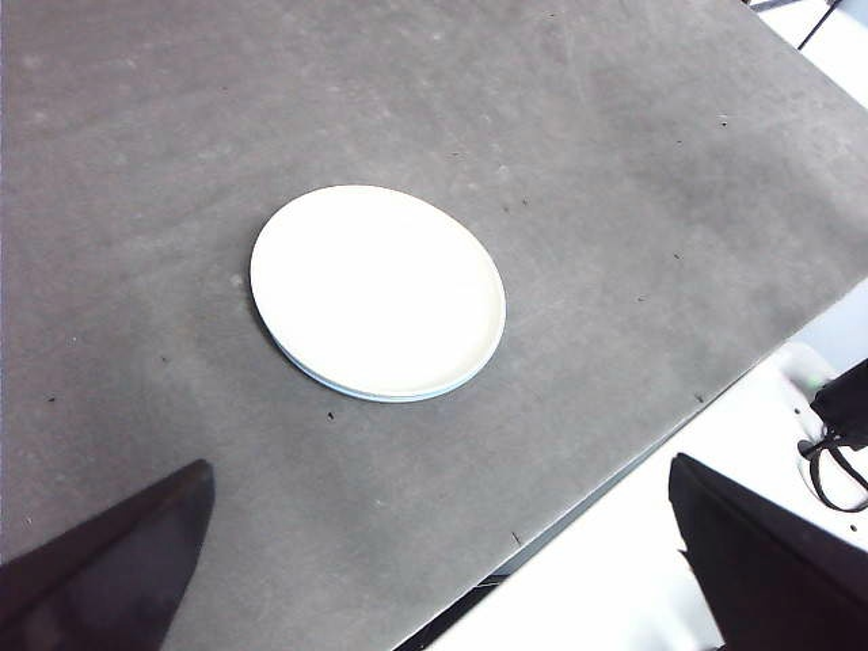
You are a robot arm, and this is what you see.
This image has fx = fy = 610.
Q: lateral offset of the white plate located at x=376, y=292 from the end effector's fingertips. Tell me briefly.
It's 6 cm left.

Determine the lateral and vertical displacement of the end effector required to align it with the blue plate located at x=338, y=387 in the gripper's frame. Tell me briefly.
Shift 8 cm left and 13 cm down.

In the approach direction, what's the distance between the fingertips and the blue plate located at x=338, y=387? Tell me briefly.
Roughly 31 cm ahead of the tips.

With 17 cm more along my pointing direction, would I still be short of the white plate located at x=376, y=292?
yes

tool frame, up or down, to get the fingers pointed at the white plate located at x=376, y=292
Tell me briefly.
Move the gripper down.

